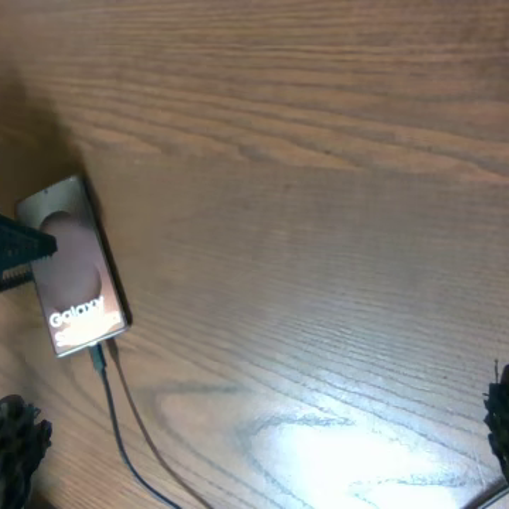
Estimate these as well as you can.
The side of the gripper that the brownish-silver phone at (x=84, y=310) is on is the left.
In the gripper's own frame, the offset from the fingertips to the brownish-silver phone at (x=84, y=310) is 155 mm left, 157 mm down and 296 mm forward.
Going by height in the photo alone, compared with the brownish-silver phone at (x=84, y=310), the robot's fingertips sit lower.
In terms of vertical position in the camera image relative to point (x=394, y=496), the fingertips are further up.
